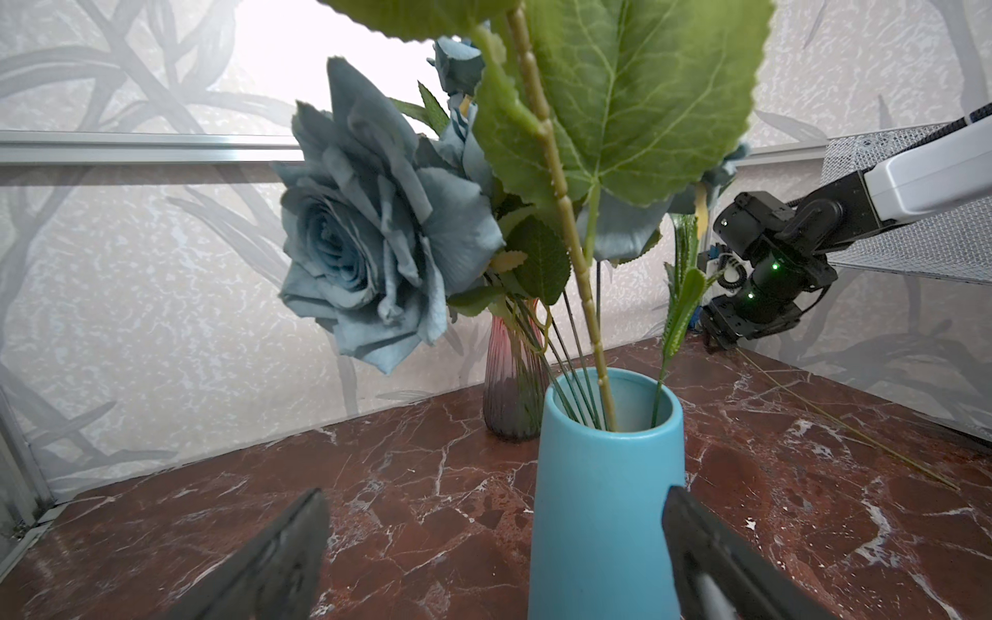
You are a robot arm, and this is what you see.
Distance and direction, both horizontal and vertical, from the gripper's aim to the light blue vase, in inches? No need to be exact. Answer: 2 inches right; 3 inches down
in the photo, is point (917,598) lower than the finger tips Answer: yes
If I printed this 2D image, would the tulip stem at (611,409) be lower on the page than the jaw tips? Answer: no
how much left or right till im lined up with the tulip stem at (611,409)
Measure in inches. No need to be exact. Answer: 2 inches right
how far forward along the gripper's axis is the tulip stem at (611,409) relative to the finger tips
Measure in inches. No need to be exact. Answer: 2 inches
